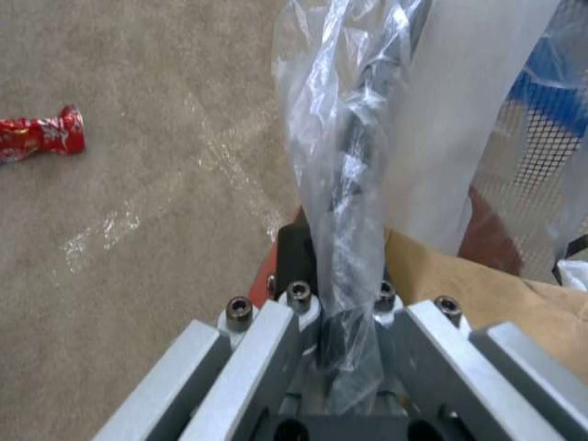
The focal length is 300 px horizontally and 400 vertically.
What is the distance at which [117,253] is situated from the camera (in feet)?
1.452

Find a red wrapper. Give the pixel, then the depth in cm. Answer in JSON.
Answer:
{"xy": [40, 135], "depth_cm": 45.2}

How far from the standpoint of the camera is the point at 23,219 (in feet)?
1.400

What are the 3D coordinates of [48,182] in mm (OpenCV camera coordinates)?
(-379, -41, 453)

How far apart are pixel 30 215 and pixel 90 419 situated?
0.789 feet

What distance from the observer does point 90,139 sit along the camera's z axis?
1.627 feet

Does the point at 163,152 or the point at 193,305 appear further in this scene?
the point at 163,152

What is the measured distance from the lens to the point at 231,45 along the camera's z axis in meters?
0.674

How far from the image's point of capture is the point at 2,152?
44.3cm

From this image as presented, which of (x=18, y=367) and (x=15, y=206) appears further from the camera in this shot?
(x=15, y=206)

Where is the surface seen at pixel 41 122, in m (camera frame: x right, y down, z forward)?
(-0.384, -0.108, 0.448)

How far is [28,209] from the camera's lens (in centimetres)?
43.3

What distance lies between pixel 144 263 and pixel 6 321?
0.167 metres

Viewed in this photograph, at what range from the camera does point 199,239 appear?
483 mm

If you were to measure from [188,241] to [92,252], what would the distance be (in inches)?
5.31

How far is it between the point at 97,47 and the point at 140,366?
1.531 feet

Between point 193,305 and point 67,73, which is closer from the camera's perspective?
point 193,305

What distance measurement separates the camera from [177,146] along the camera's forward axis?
53.5 centimetres
